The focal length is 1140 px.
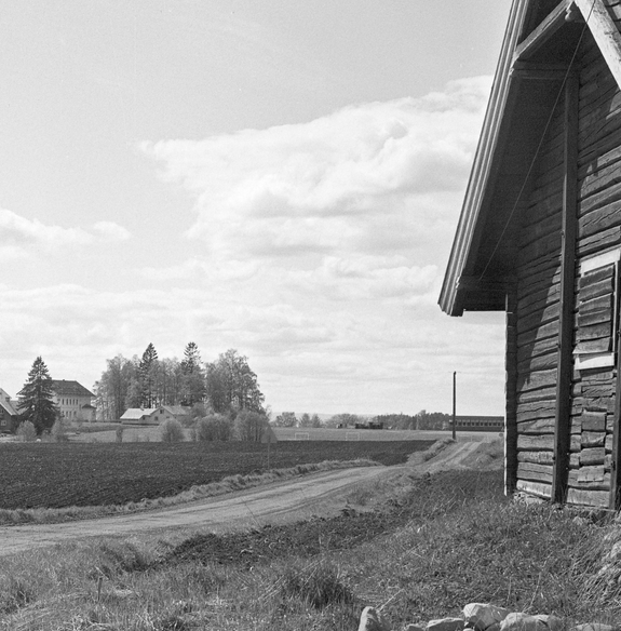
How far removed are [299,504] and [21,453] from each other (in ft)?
137

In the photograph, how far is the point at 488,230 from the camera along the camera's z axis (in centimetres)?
1610

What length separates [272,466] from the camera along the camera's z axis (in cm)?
5565

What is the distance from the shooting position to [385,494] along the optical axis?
119 feet

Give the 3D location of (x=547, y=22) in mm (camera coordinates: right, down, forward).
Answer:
(2658, -3302, 13228)

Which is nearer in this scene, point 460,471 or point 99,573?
point 99,573

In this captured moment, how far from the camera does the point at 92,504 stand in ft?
112

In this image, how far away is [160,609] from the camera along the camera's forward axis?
1035 centimetres

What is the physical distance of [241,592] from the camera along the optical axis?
432 inches

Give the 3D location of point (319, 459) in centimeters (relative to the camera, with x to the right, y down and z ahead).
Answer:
(48, 842, 6598)

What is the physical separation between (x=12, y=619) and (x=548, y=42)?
8.90 meters

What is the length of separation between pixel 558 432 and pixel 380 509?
45.1ft

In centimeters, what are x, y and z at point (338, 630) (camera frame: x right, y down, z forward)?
(21, 236, 842)

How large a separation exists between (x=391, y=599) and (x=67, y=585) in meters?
5.54

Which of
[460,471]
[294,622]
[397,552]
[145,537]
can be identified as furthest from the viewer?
[460,471]

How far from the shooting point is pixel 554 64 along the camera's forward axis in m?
14.3

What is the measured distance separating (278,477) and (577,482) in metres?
36.9

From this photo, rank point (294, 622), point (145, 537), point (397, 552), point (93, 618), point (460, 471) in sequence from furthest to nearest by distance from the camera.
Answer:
point (460, 471) > point (145, 537) > point (397, 552) > point (93, 618) > point (294, 622)

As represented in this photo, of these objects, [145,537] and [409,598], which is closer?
[409,598]

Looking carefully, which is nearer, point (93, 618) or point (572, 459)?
point (93, 618)

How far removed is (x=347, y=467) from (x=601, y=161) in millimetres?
48307

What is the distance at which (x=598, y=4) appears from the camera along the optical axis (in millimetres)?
11203

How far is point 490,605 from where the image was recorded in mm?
8524
